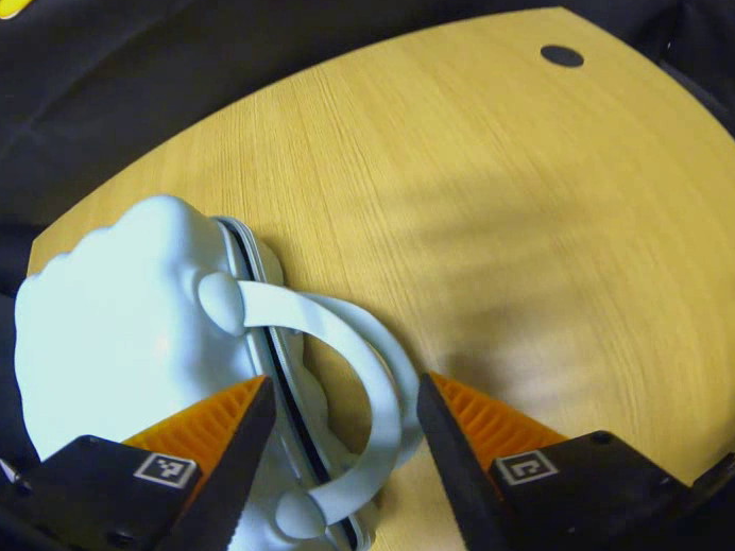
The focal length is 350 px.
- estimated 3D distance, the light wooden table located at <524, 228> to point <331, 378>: 20.7 cm
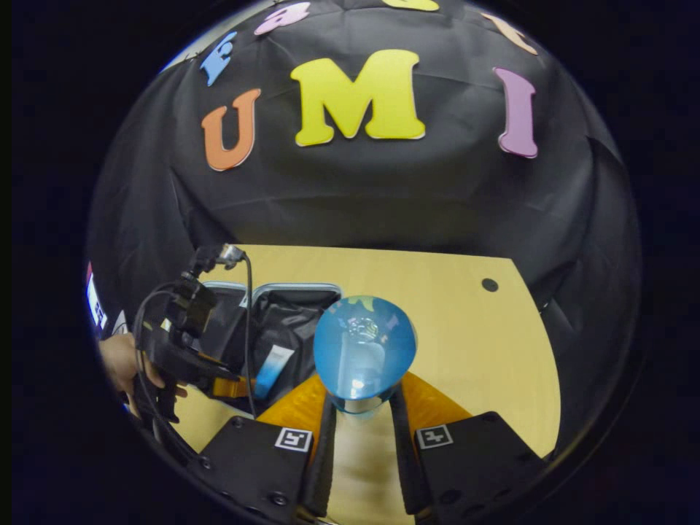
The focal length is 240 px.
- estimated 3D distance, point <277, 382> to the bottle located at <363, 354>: 37.4 cm
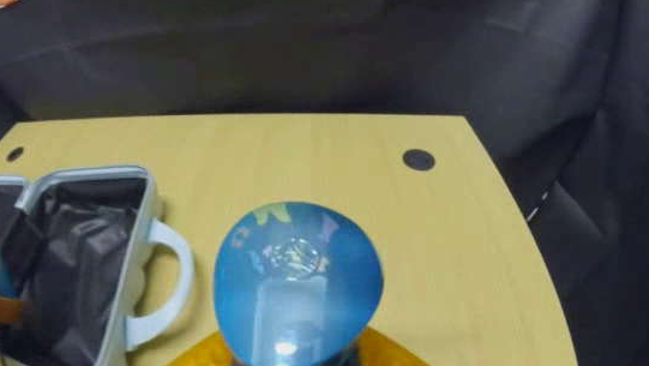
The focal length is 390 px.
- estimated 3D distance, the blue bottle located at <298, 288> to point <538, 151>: 91.4 cm
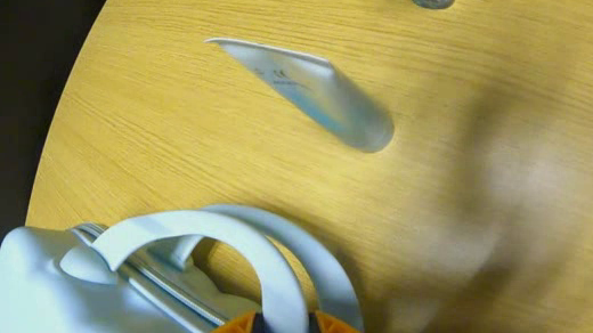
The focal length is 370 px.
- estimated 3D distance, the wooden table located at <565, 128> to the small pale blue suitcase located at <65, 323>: 26.5 cm
